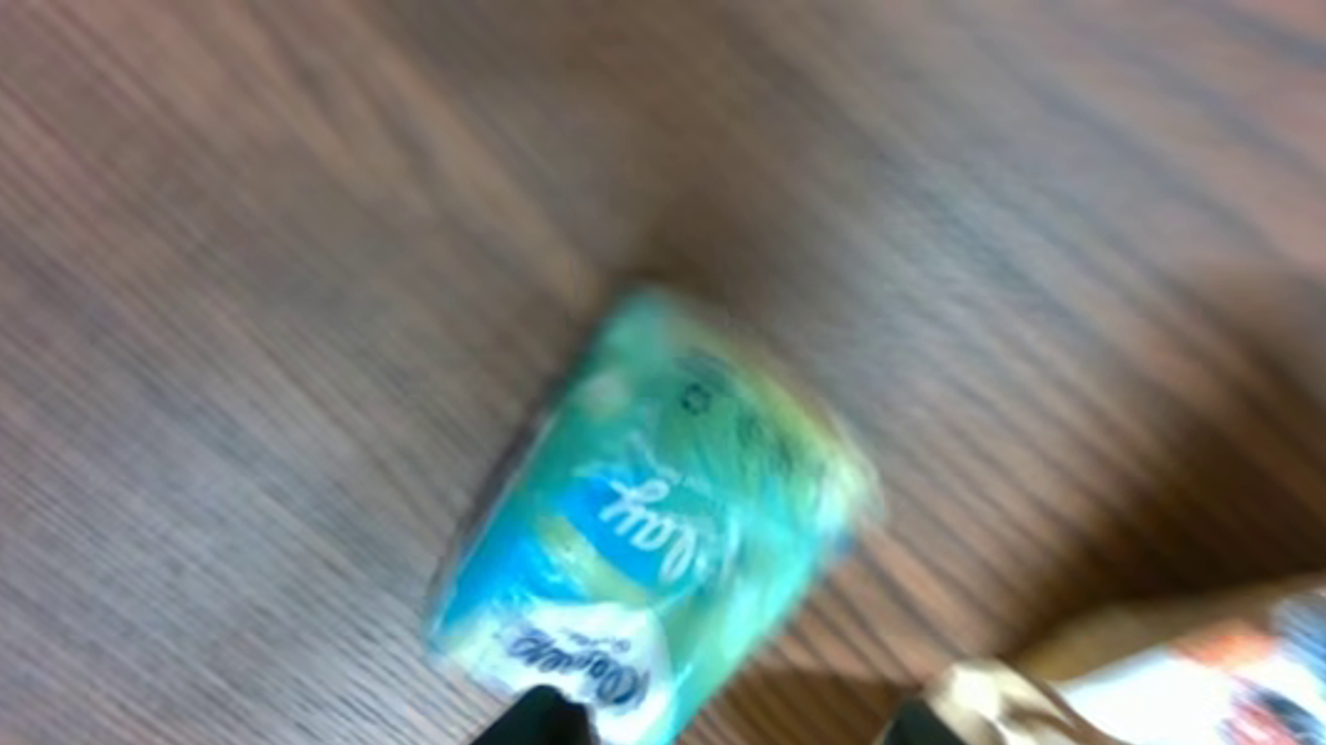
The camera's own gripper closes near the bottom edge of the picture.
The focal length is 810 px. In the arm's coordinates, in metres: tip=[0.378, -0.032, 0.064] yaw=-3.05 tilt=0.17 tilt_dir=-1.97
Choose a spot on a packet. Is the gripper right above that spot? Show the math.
Packet: at (694, 485)
Where the gripper would land: (703, 585)
Gap right in the picture ~ -0.002 m
Gap up in the picture ~ 0.016 m
Picture right, in the arm's axes = (cos(yaw), sin(yaw)) = (cos(-3.05), sin(-3.05)) = (-0.996, -0.091)
Picture up, in the arm's axes = (-sin(yaw), cos(yaw)) = (0.091, -0.996)
Move = gap right * picture right + gap up * picture up = -0.002 * (-0.996, -0.091) + 0.016 * (0.091, -0.996) = (0.003, -0.016) m
Target = tip + move = (0.378, -0.032) + (0.003, -0.016) = (0.381, -0.048) m
Length of the move = sqrt(0.003**2 + (-0.016)**2) = 0.016 m
Lined up (within 0.02 m)? 0.016 < 0.02, so yes
